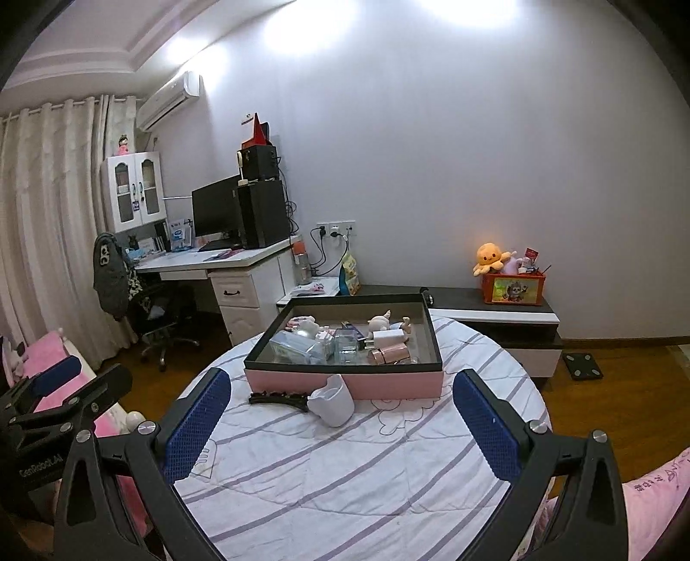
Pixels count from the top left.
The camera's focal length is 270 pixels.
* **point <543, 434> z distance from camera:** 6 cm
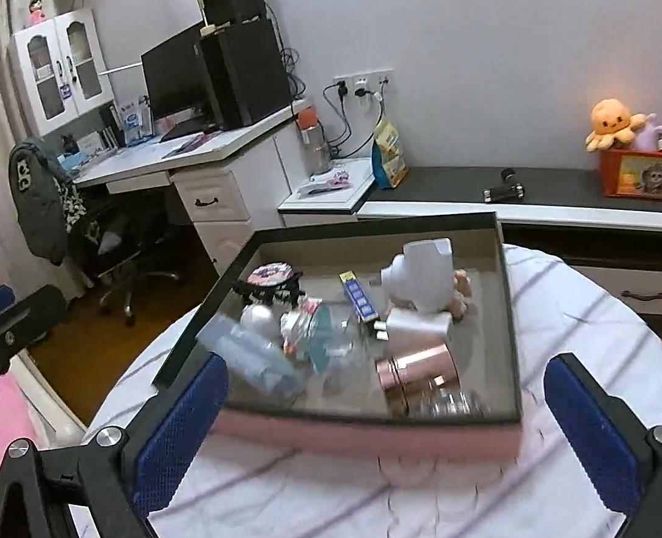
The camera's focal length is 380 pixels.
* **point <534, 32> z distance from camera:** 90 cm
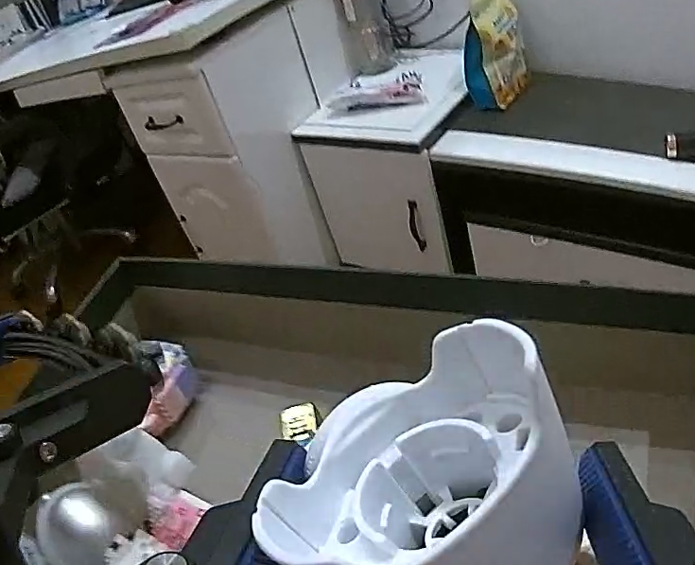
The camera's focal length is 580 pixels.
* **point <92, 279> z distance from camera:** 183 cm
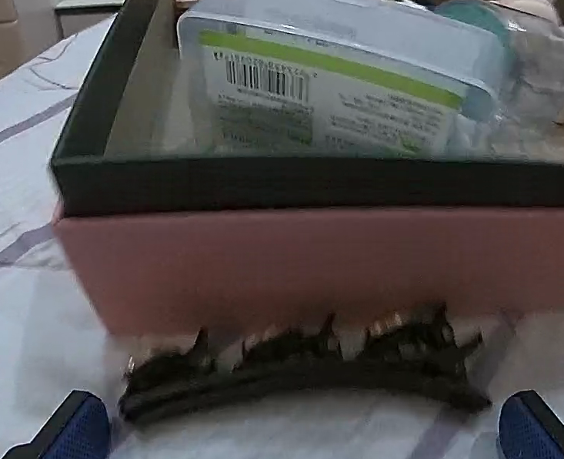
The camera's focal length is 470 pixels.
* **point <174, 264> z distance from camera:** 10 cm
